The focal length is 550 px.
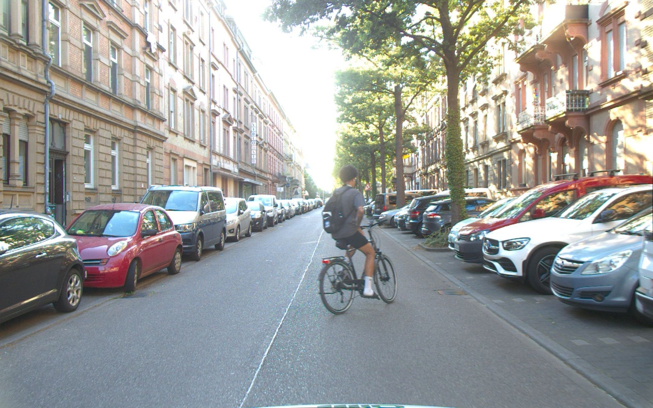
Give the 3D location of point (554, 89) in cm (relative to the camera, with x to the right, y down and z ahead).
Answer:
(1120, -535, 2766)

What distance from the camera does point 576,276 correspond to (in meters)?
6.83

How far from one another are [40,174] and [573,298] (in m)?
15.5

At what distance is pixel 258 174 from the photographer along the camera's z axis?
6267 cm

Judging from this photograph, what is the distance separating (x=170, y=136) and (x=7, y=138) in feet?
49.1

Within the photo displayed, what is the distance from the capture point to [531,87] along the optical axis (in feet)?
98.5

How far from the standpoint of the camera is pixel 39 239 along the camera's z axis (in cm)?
729

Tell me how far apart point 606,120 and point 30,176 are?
67.6 feet

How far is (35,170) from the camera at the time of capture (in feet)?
54.4

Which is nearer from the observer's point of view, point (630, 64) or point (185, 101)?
point (630, 64)

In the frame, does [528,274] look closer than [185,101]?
Yes

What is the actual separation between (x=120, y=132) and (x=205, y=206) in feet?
33.9

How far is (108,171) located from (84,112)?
9.20 ft

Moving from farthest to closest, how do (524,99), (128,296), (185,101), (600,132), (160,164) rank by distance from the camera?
(185,101)
(524,99)
(160,164)
(600,132)
(128,296)

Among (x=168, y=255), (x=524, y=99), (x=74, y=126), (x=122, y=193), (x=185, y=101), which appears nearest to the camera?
(x=168, y=255)

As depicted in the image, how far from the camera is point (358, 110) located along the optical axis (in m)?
41.8

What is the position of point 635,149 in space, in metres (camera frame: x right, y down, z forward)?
(10.77, -1.75, 19.50)

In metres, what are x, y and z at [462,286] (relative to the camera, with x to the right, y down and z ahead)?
(2.35, 1.47, 9.86)

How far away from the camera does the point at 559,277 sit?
7.15 meters

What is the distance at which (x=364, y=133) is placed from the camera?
47.8 meters

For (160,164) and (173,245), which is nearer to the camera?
(173,245)

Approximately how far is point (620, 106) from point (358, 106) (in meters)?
23.3

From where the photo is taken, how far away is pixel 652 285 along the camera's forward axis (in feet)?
17.0
